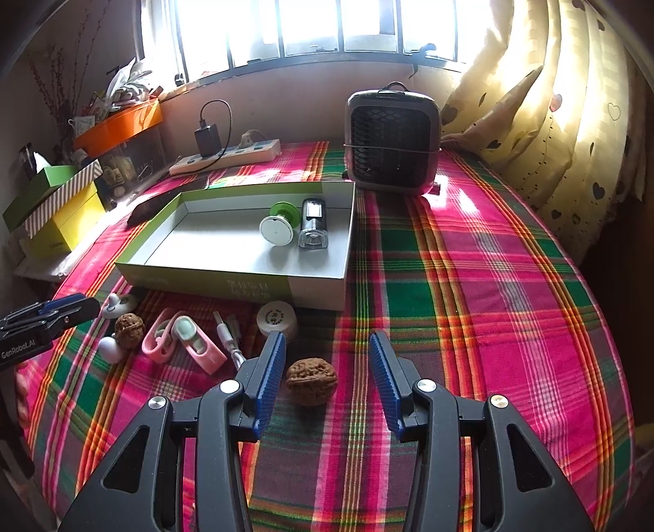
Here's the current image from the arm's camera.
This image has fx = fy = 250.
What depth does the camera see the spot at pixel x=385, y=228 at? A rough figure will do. About 26 cm.
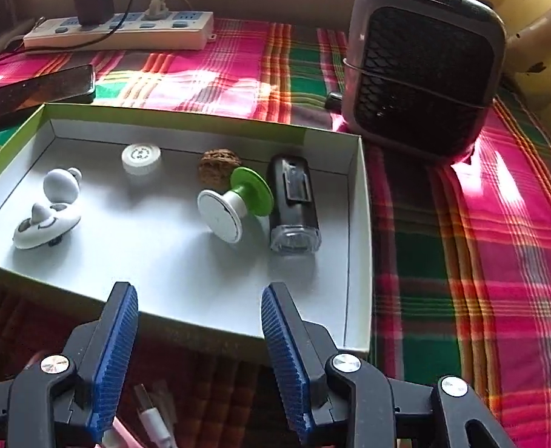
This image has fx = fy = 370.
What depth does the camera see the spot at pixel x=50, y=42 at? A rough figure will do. About 37 cm.
